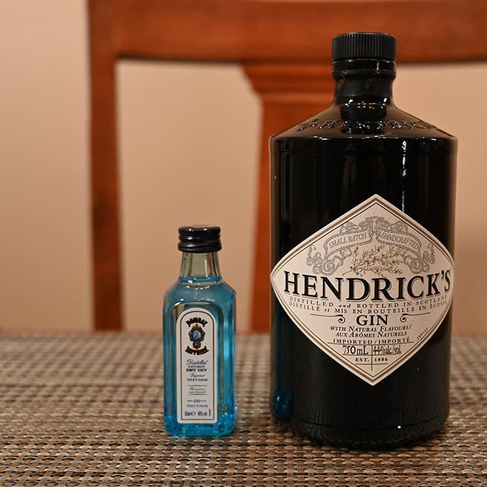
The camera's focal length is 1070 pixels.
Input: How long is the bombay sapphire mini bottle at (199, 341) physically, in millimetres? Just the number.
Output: 111
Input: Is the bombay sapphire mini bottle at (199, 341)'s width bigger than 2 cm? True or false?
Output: true
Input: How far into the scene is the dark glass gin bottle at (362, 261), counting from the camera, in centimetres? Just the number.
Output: 54.1
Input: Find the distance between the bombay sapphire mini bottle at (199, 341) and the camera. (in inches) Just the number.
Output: 22.2
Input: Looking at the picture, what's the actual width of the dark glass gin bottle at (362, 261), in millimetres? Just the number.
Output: 91
